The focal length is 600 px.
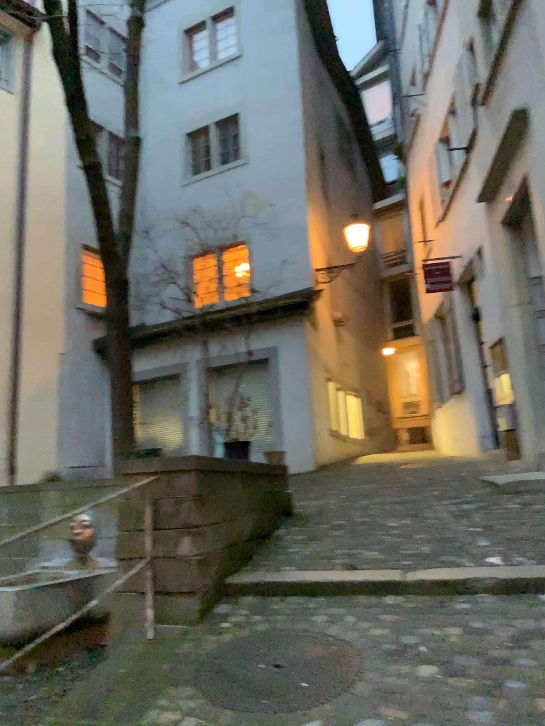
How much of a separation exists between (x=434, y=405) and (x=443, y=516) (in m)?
1.49

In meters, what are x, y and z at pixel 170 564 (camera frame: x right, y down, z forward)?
(-0.57, 1.19, 3.42)

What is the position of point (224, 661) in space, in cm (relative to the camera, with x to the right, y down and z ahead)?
(-21, 136, 269)

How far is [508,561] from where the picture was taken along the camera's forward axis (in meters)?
3.43

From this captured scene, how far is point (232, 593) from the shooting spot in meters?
3.47

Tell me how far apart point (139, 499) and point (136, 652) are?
80 centimetres

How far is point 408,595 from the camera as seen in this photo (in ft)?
10.6

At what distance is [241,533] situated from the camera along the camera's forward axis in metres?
3.85

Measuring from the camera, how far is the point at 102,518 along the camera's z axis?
3.40m

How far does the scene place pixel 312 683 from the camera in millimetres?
2436

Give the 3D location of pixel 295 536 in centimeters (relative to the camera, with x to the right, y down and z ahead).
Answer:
(18, 133, 444)

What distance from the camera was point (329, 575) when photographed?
3465mm

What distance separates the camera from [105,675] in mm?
2668

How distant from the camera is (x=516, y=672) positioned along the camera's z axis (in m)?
2.41
